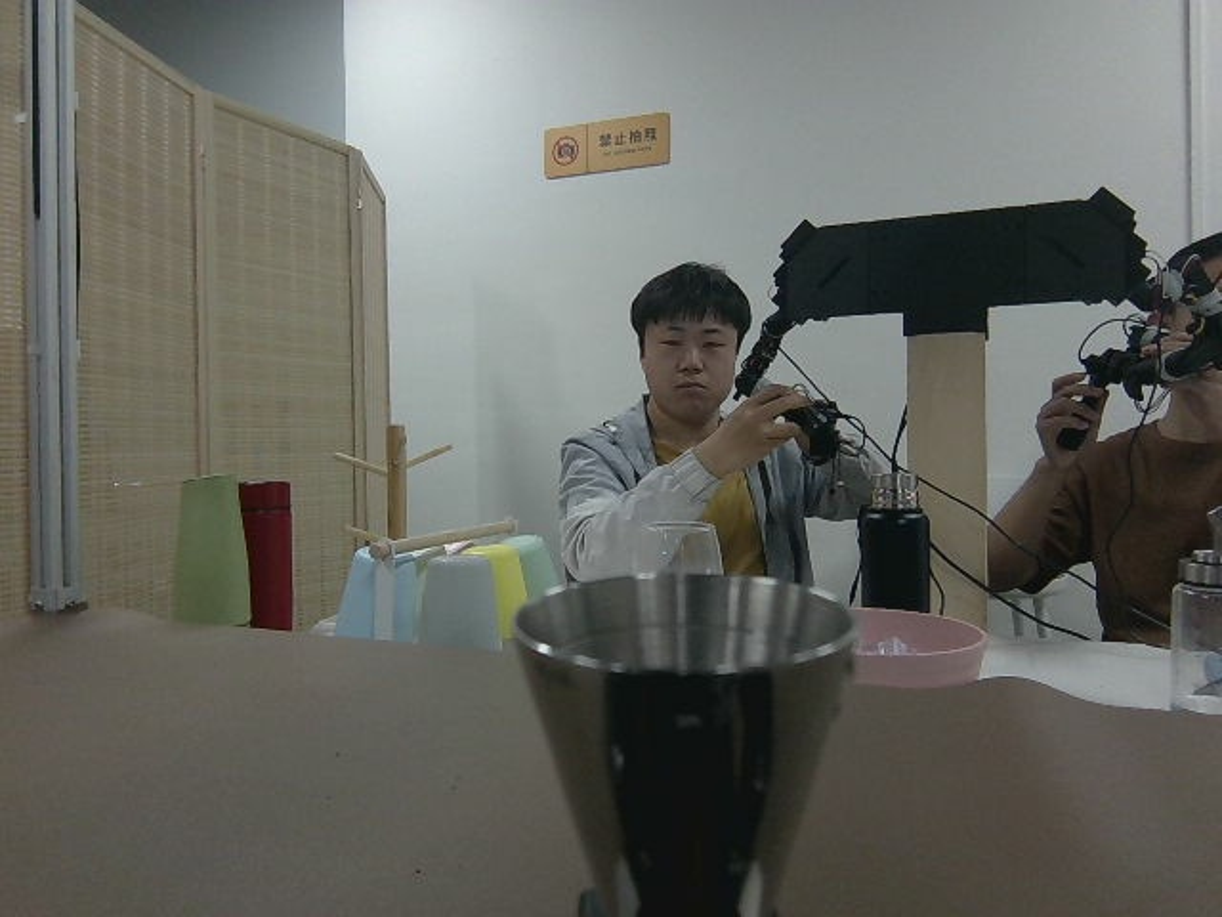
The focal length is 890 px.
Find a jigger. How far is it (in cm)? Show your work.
Location: (684, 692)
Endpoints: (550, 745), (821, 745)
Apparent size = 821 - 550 = 271 px
Real size ≈ 6.5 cm
Distance from the camera = focal length × real size / apparent size = 890 × 6.5 / 271 = 21.3 cm
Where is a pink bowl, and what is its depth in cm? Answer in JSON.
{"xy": [923, 660], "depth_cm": 68.0}
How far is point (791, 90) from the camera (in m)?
2.482
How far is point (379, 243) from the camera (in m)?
2.222
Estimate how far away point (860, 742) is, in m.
0.465
